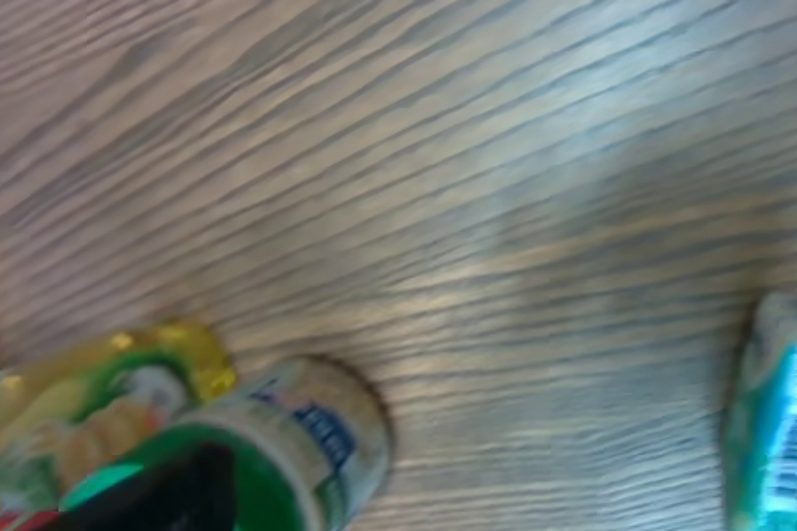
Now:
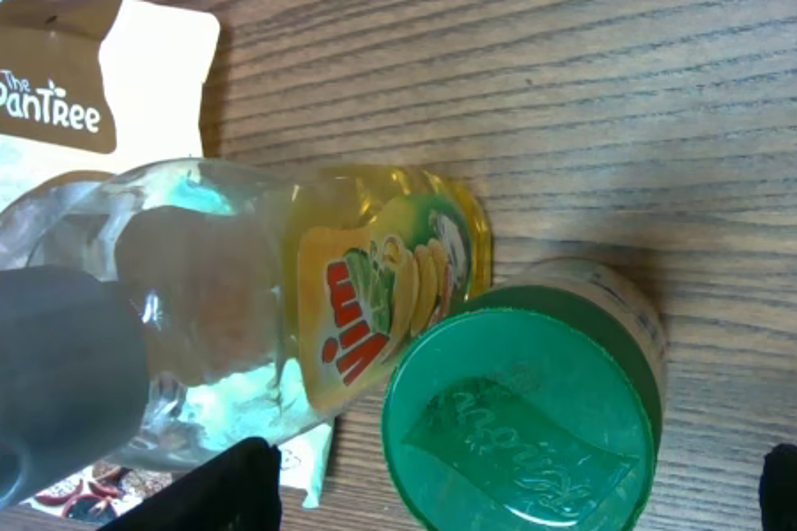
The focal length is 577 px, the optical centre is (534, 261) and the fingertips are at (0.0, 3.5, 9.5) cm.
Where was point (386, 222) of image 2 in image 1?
[39, 412]
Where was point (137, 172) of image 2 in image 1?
out of view
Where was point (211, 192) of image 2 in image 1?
out of view
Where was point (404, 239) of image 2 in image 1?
[68, 417]
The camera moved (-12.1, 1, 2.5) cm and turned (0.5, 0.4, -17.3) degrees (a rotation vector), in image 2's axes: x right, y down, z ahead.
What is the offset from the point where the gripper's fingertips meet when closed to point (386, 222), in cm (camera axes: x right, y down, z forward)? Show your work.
Match in image 1: (39, 412)
Lens distortion: small
Corrected for the turn = (39, 412) rotated by (-0.5, -0.4, 17.3) degrees = (8, 262)
Disparity in x = 8 − 386 = -378 px
Pixels from centre = 8 − 534 = -526 px
Depth = (focal length × move right − pixels from centre × move ahead) / disparity = (577 × (-12.1) − (-526) × 2.5) / (-378) = (-6981.7 − (-1315)) / (-378) = -5666.7 / (-378) = 15.0 cm
Right of the camera = (x − centre x) × depth / focal length = (386 − 534) × 15.0 / 577 = -3.8 cm
Down from the camera = (y − centre y) × depth / focal length = (222 − 261) × 15.0 / 577 = -1.0 cm
Offset = (right, down, depth) − fingertips = (-3.8, -1.0, 15.0) − (0.0, 3.5, 9.5) = (-3.8, -4.5, 5.5) cm
Between the fingers? no
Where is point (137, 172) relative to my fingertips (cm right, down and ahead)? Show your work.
Match in image 1: out of view, so can't triangulate
Depth ≈ 10.5 cm
Right of the camera = (x − centre x) × depth / focal length = (137 − 534) × 10.5 / 577 = -7.2 cm
Down from the camera = (y − centre y) × depth / focal length = (172 − 261) × 10.5 / 577 = -1.6 cm
Offset = (right, down, depth) − fingertips = (-7.2, -1.6, 10.5) − (0.0, 3.5, 9.5) = (-7.2, -5.1, 1.0) cm
Between the fingers? no
